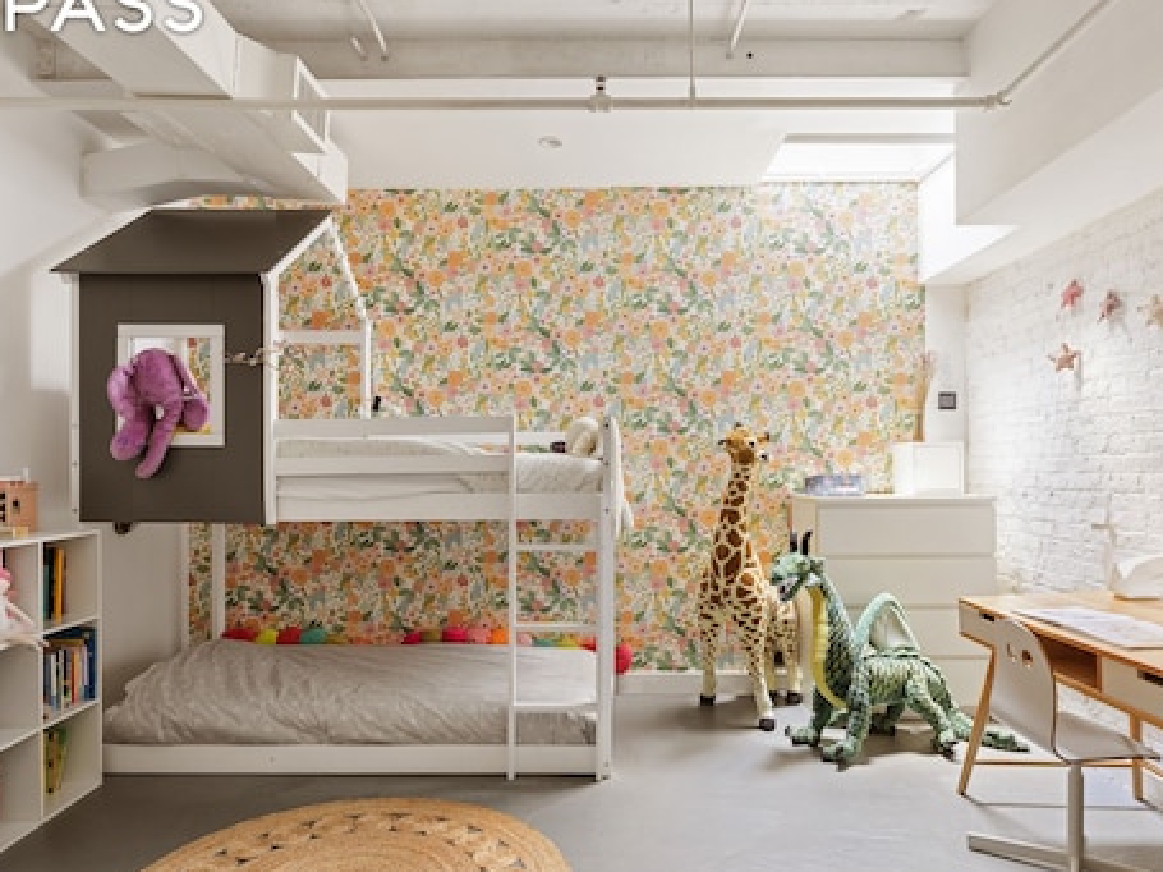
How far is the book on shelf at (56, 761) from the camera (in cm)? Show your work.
Edges: (54, 727), (54, 793)
Physical span ~ 28.1 cm
Apparent span = 793 - 727 = 66 px
Focal length ~ 800 px
Distance from the camera = focal length * physical span / apparent span = 800 * 28.1 / 66 = 340.6 cm
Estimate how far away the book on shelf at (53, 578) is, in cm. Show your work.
Edges: (54, 542), (54, 624)
Physical span ~ 33.3 cm
Apparent span = 624 - 542 = 82 px
Distance from the camera = focal length * physical span / apparent span = 800 * 33.3 / 82 = 324.9 cm
